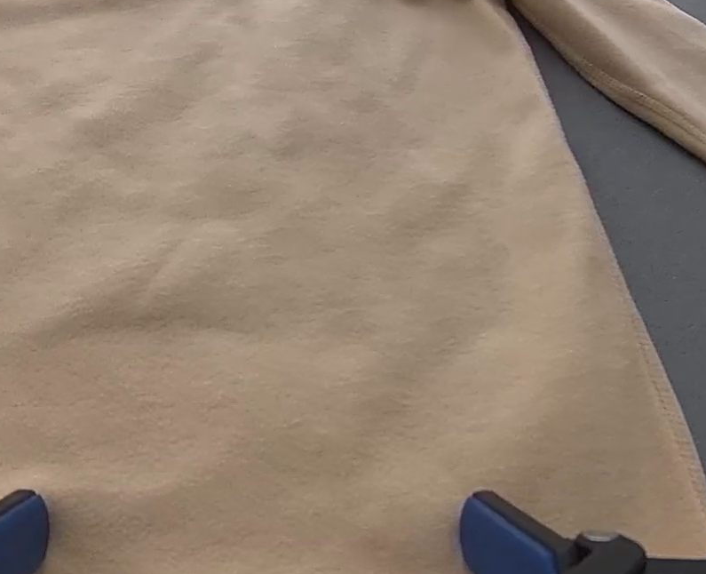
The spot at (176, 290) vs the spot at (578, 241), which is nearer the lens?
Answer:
The spot at (176, 290)
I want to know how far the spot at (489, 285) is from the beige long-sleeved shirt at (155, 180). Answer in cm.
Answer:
10.3 cm
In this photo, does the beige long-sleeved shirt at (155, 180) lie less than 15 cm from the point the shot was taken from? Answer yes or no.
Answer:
No
